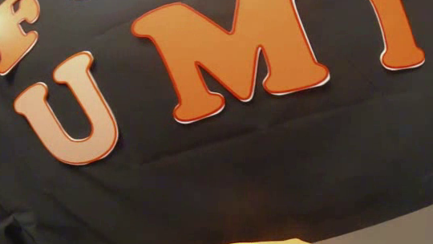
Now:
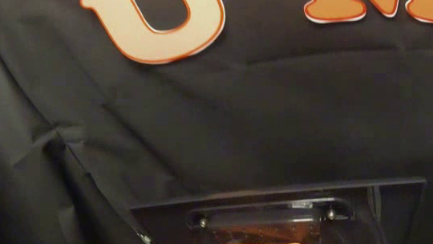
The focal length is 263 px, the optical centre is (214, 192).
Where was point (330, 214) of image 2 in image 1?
out of view
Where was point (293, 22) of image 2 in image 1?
[168, 124]
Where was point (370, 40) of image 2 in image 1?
[234, 127]
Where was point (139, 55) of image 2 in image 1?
[65, 158]
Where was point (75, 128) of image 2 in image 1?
[27, 213]
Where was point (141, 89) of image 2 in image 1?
[71, 182]
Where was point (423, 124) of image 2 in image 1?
[303, 186]
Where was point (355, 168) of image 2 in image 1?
[249, 230]
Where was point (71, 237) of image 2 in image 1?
out of view
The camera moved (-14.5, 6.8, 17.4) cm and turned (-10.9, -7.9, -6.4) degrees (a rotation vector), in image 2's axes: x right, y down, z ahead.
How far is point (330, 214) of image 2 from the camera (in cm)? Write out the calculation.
Match in image 1: out of view, so can't triangulate
Depth by eye ≈ 29.6 cm
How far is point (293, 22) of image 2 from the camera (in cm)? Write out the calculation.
Match in image 1: (168, 124)
Lens distortion: too large to triangulate
Depth by eye ≈ 36.9 cm
